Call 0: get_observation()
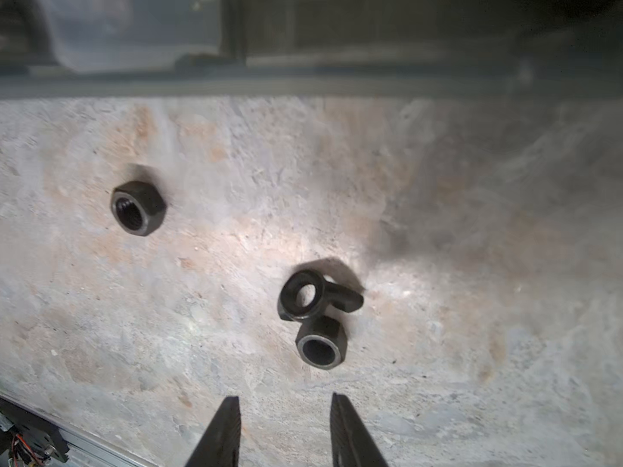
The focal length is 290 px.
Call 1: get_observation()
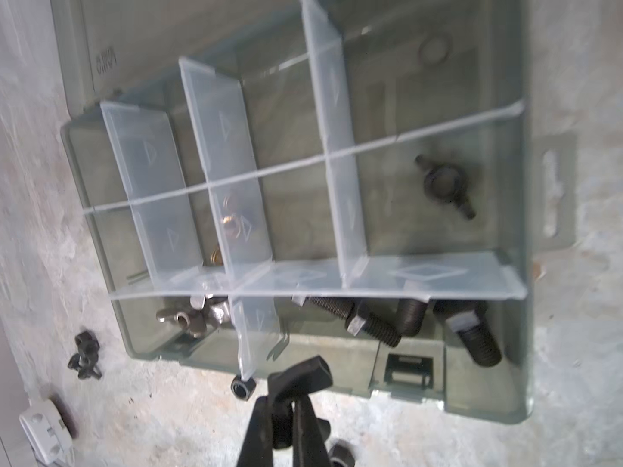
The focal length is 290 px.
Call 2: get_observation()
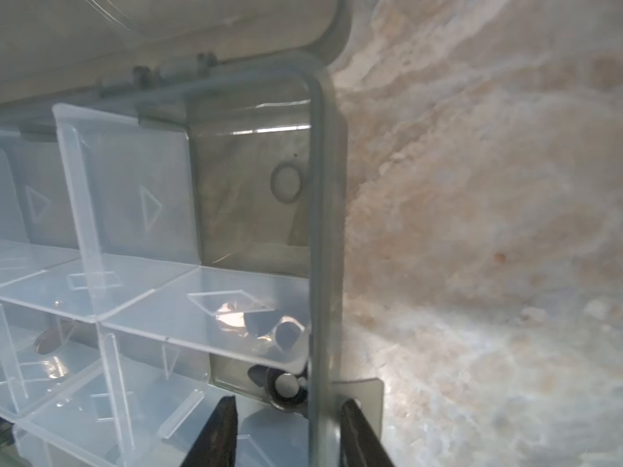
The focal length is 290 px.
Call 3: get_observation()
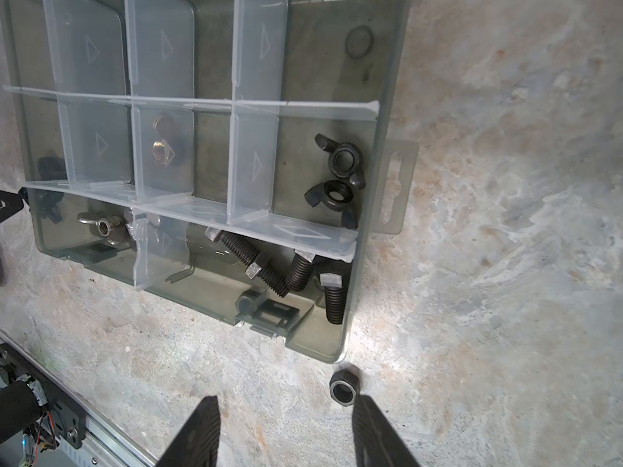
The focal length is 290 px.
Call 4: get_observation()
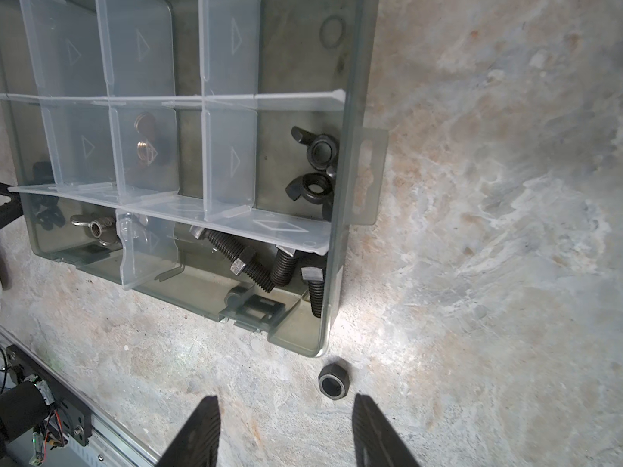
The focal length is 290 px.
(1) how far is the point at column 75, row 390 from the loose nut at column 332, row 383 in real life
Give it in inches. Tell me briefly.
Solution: Looks like 16.3in.
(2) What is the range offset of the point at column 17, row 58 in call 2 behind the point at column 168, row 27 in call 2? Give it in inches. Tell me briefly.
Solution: 1.2in farther.
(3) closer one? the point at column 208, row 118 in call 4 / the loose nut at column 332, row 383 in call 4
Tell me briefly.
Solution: Should be the point at column 208, row 118 in call 4.
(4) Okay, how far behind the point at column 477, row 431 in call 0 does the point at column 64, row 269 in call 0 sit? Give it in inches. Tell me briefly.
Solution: By about 1.4in.
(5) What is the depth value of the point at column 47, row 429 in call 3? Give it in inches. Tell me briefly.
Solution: About 15.5in from the camera.
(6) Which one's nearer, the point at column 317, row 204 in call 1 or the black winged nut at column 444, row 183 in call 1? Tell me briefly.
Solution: The black winged nut at column 444, row 183 in call 1 is closer.
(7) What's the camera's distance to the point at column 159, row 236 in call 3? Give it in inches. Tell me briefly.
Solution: Maybe 8.3in.
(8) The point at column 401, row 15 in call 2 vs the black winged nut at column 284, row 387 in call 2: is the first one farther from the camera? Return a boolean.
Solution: False
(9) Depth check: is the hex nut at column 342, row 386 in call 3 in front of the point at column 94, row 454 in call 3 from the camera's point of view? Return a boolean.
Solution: True
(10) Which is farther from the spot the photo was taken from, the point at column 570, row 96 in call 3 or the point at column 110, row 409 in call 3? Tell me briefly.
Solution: Looks like the point at column 110, row 409 in call 3.
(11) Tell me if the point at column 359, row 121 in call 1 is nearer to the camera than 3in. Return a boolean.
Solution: False
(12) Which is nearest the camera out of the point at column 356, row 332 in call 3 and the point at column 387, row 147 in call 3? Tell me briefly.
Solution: The point at column 387, row 147 in call 3 is closer.
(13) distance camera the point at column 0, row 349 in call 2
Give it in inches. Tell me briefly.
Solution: Around 5.3in.
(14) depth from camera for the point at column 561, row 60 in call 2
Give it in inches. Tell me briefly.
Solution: About 3.6in from the camera.
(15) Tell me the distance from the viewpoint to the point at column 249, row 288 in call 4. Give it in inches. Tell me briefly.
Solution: Approximately 8.8in.
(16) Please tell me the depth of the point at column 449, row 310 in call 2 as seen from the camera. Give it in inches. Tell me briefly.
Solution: Depth: 4.4in.
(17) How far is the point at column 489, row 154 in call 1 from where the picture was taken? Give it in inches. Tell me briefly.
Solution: The point at column 489, row 154 in call 1 sits about 6.5in away.
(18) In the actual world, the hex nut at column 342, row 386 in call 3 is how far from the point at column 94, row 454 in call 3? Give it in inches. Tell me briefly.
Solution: Around 16.3in.
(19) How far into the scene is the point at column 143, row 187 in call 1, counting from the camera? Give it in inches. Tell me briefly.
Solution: Depth: 8.3in.
